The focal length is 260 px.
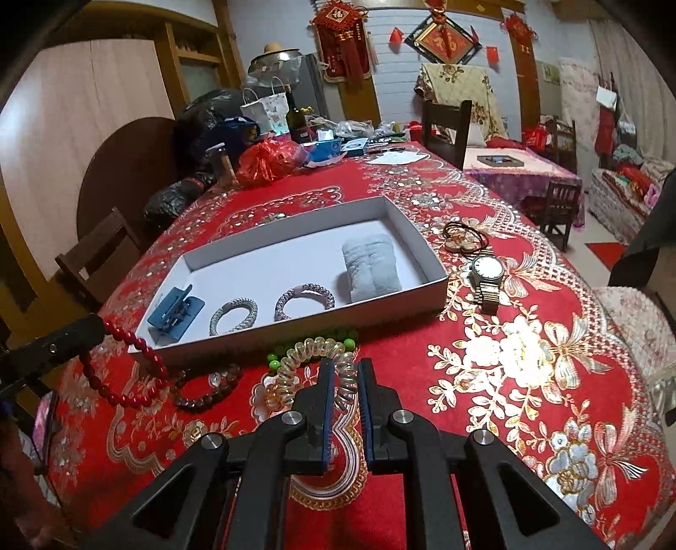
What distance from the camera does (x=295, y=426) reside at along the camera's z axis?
7.5 centimetres

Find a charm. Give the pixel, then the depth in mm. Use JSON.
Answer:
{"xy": [465, 239], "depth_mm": 291}

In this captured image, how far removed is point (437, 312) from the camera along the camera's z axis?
0.221m

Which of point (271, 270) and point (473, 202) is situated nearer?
point (271, 270)

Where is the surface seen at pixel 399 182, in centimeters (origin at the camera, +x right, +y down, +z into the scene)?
(12.2, -24.6, 49.1)

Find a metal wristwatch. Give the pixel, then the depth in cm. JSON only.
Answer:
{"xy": [488, 275], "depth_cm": 22.3}

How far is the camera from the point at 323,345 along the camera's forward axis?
13.5cm

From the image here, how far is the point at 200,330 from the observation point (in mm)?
269

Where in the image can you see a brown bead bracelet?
(206, 391)

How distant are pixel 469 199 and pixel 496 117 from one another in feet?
9.341

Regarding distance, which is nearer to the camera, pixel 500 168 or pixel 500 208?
pixel 500 208

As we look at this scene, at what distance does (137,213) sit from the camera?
877 mm

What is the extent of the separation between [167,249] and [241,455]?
24.93 inches

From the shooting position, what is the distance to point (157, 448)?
0.166m

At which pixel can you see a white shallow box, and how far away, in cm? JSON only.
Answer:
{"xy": [440, 288], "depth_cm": 20.5}

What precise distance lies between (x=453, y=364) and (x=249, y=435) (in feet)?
0.513

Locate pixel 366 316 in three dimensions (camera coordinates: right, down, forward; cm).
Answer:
(2.2, 1.2, 21.4)

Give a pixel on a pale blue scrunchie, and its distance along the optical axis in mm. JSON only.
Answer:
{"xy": [372, 267], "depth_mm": 227}

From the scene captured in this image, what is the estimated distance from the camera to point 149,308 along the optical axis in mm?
278

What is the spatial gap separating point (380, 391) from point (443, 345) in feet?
0.394

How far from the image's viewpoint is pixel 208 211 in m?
0.670

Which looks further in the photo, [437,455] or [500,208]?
[500,208]

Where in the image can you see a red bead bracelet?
(126, 368)
